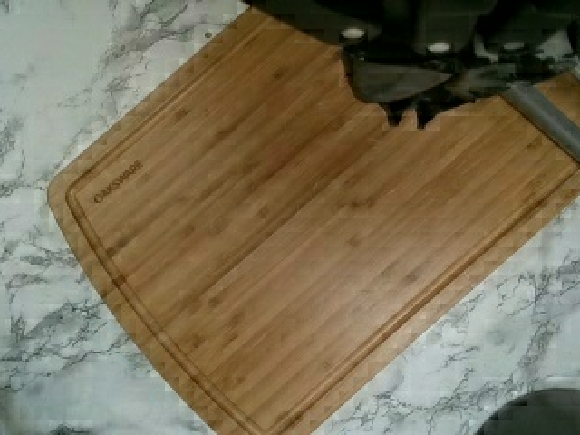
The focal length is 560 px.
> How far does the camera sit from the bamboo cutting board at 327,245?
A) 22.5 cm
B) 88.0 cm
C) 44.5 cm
C
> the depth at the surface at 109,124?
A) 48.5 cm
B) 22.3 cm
A
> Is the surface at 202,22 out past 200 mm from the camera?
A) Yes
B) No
A
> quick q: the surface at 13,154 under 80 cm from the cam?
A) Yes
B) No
A
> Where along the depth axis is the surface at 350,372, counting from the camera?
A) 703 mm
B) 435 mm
B
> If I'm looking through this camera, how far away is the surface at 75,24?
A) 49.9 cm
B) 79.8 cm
A
